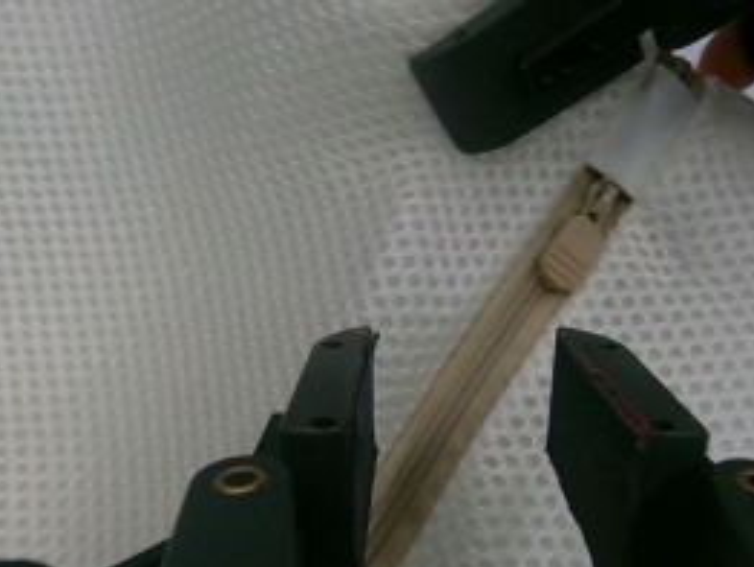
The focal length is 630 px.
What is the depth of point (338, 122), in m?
0.146
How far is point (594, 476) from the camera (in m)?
0.083
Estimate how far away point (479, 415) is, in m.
0.135
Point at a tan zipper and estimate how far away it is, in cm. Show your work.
Position in the image: (556, 260)
Endpoints: (418, 408), (469, 441)
Size in the image = sqrt((469 - 418)**2 + (441 - 408)**2) = 61 px
Physical size ~ 1.3 cm
Depth = focal length * physical size / size in the image = 630 * 1.3 / 61 = 13.4 cm
